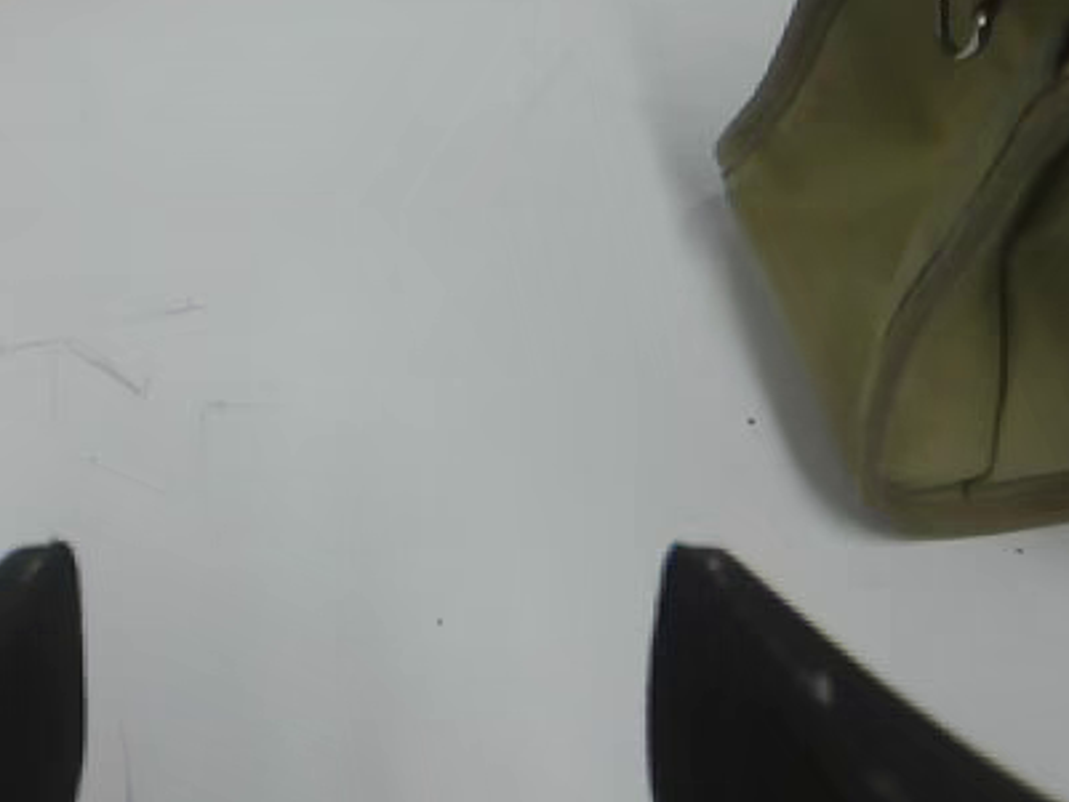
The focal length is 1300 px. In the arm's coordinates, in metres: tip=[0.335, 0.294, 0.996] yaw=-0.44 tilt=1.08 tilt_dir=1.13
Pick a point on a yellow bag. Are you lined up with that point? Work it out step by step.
Yellow bag: at (977, 230)
Going straight down, the gripper lands: below the picture
Error right in the picture ≈ 0.129 m
Error up in the picture ≈ 0.138 m
Picture right, in the arm's axes = (cos(yaw), sin(yaw)) = (cos(-0.44), sin(-0.44)) = (0.905, -0.426)
Picture up, in the arm's axes = (-sin(yaw), cos(yaw)) = (0.426, 0.905)
Move = error right · picture right + error up · picture up = 0.129 · (0.905, -0.426) + 0.138 · (0.426, 0.905) = (0.176, 0.070) m
New position = tip + move = (0.335, 0.294) + (0.176, 0.070) = (0.511, 0.364) m
Length of the move = √(0.176² + 0.070²) = 0.189 m
Lined up (within 0.02 m)? 0.189 ≥ 0.02, so no
